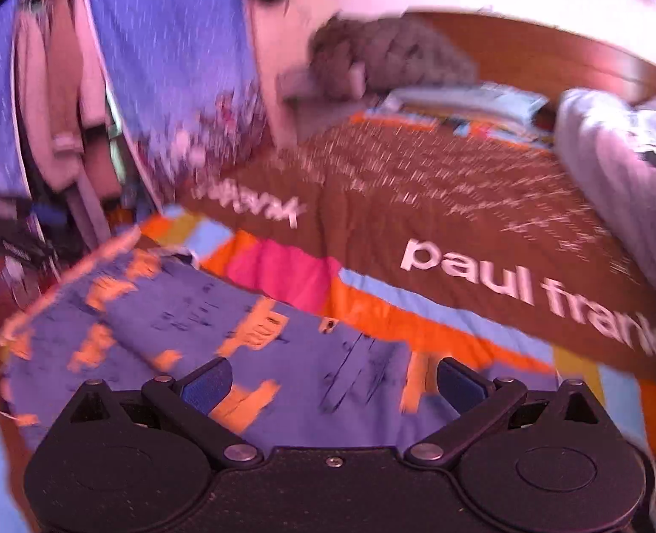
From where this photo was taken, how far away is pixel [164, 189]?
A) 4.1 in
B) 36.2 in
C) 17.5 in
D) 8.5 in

B

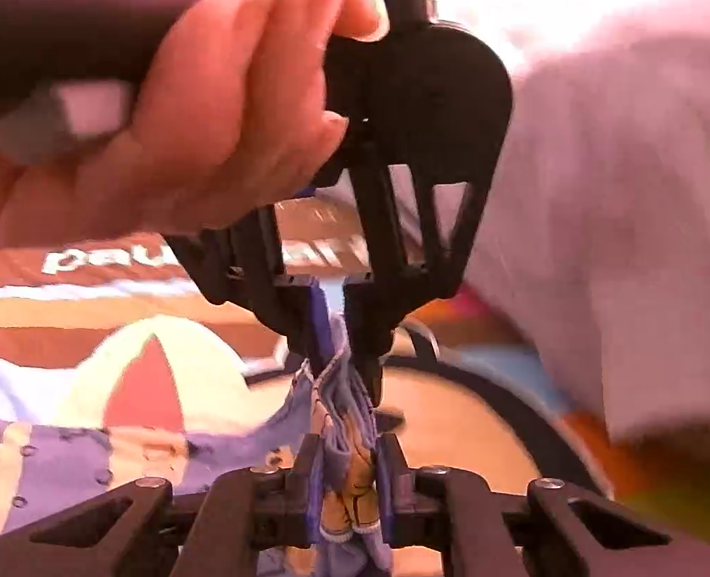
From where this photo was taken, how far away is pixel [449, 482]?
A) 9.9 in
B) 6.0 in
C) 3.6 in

C

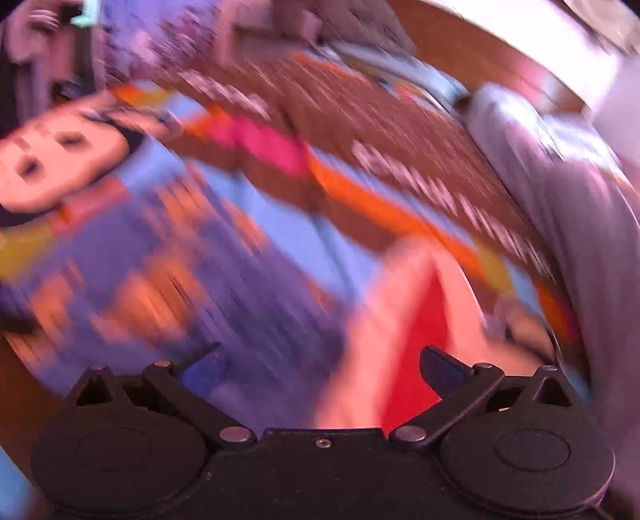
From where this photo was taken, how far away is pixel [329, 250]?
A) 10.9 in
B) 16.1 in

A

